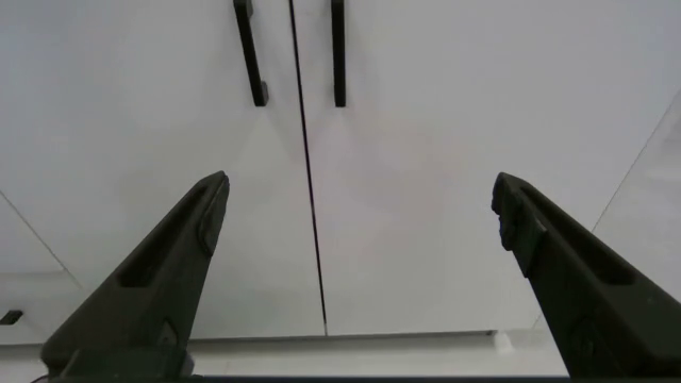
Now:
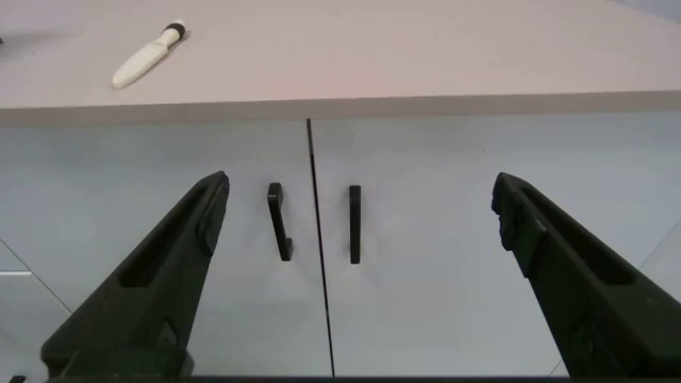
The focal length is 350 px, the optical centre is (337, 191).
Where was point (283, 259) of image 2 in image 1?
[257, 104]
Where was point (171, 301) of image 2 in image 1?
on the gripper
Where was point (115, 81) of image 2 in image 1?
out of view
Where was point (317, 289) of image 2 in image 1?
[300, 165]
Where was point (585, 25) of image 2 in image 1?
out of view
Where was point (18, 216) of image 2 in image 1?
out of view
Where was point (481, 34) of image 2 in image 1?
out of view
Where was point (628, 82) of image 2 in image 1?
out of view
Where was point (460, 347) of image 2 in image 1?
[467, 255]
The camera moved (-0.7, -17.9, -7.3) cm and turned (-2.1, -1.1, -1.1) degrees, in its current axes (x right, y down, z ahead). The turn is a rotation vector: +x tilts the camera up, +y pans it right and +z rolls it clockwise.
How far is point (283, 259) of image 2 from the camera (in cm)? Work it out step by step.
In image 1: (257, 104)
Lens distortion: small
With the camera's turn undone = (257, 104) rotated by (2.1, 1.1, 1.1) degrees = (265, 89)
Parallax in y = 89 - 259 = -170 px
Pixels from centre = 89 - 191 = -102 px
Depth = (focal length * move down - pixels from centre * move ahead) / parallax = (350 * (-17.9) - (-102) * (-7.3)) / (-170) = (-6265 - 744.6) / (-170) = -7009.6 / (-170) = 41.2 cm
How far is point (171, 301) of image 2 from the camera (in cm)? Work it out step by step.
In image 1: it moves with the camera, so can't triangulate
Depth: about 8.3 cm
